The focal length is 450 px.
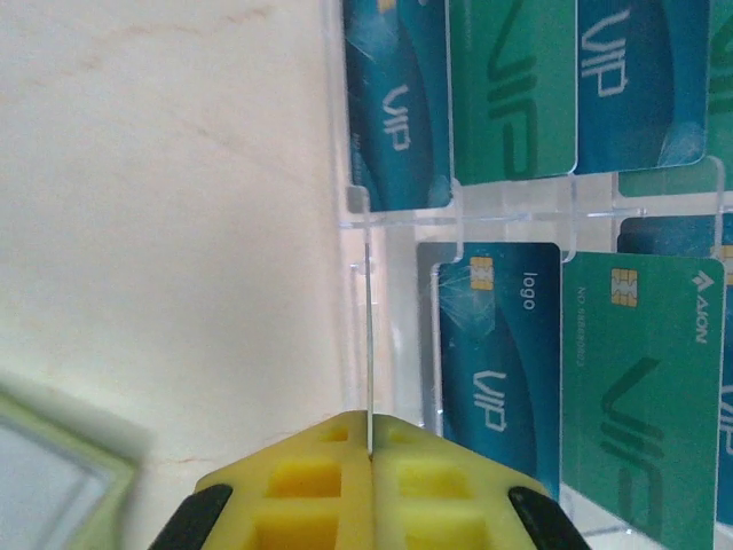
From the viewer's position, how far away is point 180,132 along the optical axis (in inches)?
6.59

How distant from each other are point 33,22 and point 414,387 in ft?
0.649

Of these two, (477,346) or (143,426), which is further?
(143,426)

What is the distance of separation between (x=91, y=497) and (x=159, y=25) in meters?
0.182

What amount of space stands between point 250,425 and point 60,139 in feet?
0.425

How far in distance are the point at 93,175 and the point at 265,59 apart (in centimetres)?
7.7

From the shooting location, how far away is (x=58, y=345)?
0.547 feet

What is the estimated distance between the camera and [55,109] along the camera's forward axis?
0.158m

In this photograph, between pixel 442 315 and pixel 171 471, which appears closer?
pixel 442 315

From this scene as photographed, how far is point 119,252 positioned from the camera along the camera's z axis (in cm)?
16.8

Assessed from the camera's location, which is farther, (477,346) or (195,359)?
(195,359)

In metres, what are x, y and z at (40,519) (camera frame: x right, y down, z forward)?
(-0.125, 0.094, 0.172)

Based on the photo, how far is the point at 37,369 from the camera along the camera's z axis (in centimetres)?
16.6

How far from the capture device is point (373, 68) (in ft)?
0.511

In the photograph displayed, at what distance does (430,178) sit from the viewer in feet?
0.485

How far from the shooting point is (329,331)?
0.189 meters

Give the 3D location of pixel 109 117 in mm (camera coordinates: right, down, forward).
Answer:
(-92, -57, 162)

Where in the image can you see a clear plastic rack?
[355,206]
